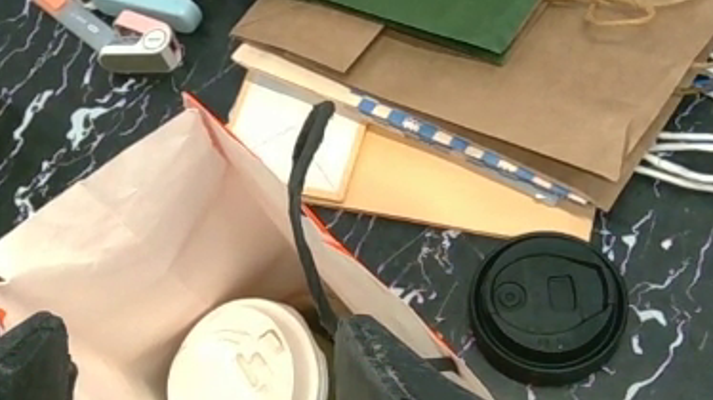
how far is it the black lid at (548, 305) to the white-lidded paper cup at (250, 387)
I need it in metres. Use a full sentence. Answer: The black lid at (548, 305) and the white-lidded paper cup at (250, 387) are 0.186 m apart.
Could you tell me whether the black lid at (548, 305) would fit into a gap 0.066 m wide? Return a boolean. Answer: False
